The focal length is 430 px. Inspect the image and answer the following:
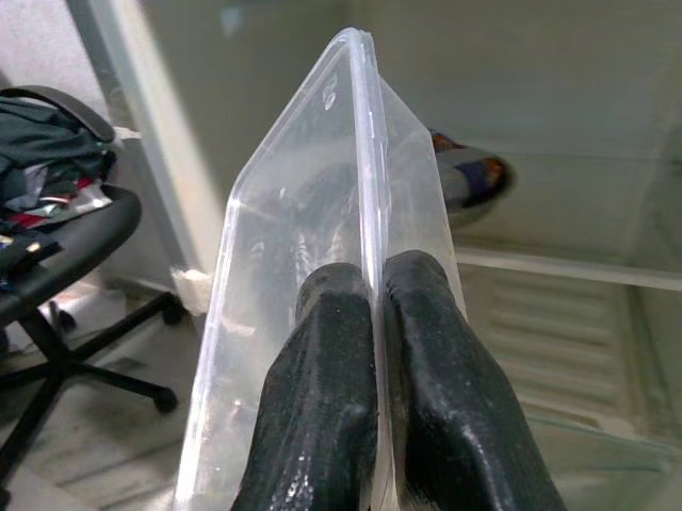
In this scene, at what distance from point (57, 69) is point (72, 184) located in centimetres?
29.7

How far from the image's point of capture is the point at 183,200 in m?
0.306

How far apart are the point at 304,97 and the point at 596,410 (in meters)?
0.394

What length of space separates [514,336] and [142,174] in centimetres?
39.6

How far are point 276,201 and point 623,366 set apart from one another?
0.409m

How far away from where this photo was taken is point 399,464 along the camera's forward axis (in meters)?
0.067

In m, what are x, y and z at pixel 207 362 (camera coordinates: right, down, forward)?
(-0.050, 0.042, 0.163)

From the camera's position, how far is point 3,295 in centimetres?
71.0

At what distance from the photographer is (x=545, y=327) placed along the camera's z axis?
470mm

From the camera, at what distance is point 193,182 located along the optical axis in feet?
1.016

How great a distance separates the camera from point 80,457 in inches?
36.79

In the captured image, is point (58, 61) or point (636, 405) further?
point (58, 61)

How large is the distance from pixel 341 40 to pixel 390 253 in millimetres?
76

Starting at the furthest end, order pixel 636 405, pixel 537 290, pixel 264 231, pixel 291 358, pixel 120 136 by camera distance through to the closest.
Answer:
1. pixel 537 290
2. pixel 636 405
3. pixel 120 136
4. pixel 264 231
5. pixel 291 358

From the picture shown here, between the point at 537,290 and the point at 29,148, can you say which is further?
the point at 29,148

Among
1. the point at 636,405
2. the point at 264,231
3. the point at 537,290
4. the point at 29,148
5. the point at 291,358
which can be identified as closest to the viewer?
the point at 291,358

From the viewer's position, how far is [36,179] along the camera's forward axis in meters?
0.815

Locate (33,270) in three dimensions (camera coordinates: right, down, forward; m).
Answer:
(-0.537, 0.034, 0.751)

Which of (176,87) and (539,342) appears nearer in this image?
(176,87)

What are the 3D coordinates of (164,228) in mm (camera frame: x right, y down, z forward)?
(-128, -17, 315)

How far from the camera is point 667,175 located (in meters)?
0.459

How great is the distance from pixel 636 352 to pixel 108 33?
530mm

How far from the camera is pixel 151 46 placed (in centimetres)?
25.9
